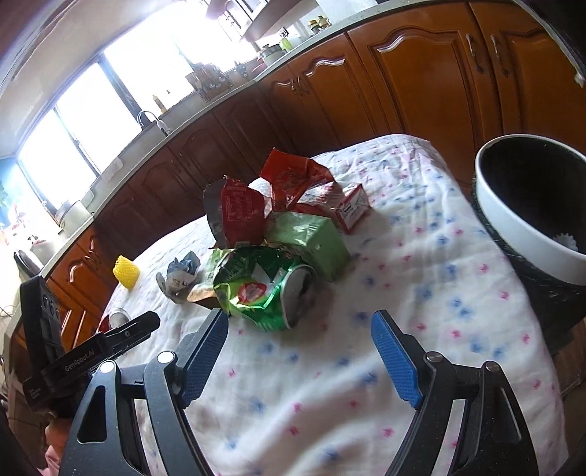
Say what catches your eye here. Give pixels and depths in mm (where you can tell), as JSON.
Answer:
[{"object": "green box", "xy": [314, 242], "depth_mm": 169}, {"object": "bin", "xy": [527, 205]}, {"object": "small red-and-white box", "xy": [352, 211], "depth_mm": 218}, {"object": "yellow foam net", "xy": [126, 273]}, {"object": "shiny green wrapper", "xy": [257, 289], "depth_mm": 178}, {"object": "crumpled blue-white wrapper", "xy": [179, 278], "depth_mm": 288}]

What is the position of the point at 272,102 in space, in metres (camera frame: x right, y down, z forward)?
(-0.164, -0.965, 1.225)

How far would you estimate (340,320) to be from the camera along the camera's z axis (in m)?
0.161

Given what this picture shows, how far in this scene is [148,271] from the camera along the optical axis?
0.458m

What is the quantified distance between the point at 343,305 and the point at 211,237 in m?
0.289

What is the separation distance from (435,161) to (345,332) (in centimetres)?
24.7

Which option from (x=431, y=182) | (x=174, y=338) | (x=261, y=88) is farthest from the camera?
(x=261, y=88)

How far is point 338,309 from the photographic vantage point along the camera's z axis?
0.168 meters

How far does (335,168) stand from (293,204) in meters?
0.140

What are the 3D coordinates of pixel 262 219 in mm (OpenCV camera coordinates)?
(-33, -30, 207)

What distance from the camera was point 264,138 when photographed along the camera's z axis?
1.376 meters

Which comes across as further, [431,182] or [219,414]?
[431,182]

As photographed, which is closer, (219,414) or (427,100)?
(219,414)

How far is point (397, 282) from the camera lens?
0.519 feet

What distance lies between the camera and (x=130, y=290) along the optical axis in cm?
45.2

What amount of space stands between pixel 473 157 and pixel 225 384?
0.811 metres

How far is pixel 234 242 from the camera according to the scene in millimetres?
188

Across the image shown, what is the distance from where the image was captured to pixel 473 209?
0.157 m
